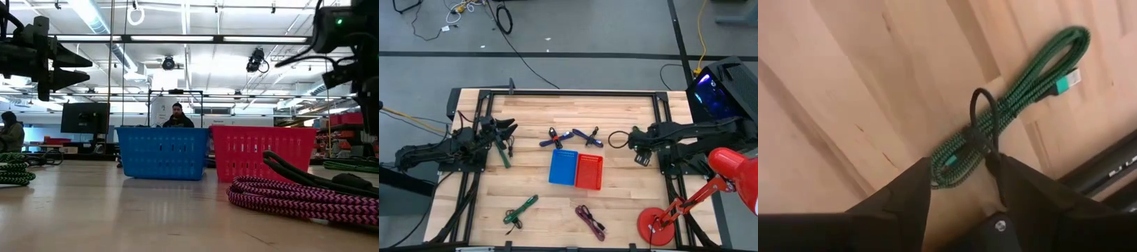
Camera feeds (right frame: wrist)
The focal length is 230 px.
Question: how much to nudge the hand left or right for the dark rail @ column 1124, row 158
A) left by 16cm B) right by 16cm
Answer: B)

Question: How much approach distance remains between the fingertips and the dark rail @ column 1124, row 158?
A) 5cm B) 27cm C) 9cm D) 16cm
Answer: C)

